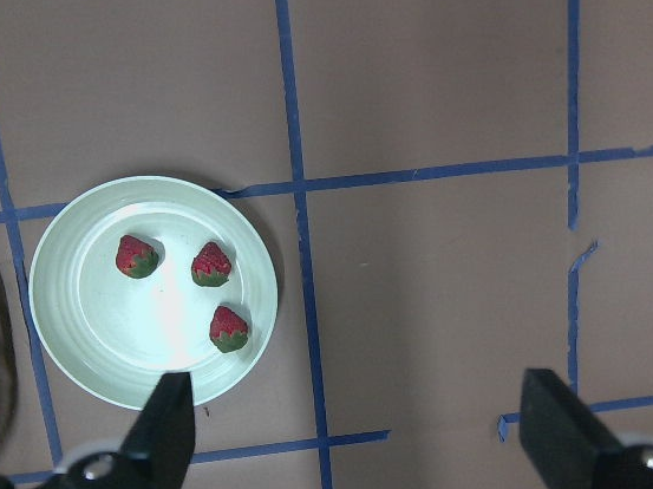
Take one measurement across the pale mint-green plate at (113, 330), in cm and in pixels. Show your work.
Actual size: about 19.7 cm
Edges: (30, 299), (275, 284)
Size in pixels = sqrt((275 - 30)^2 + (299 - 284)^2) = 245 px
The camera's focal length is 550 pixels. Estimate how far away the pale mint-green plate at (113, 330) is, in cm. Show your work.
Distance = focal length * actual size / size in pixels = 550 * 19.7 / 245 = 44.2 cm
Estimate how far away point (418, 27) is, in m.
0.447
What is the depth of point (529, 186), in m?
0.479
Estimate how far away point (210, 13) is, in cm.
43.3
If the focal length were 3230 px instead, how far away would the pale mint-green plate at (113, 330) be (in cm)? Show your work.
Distance = focal length * actual size / size in pixels = 3230 * 19.7 / 245 = 259.7 cm
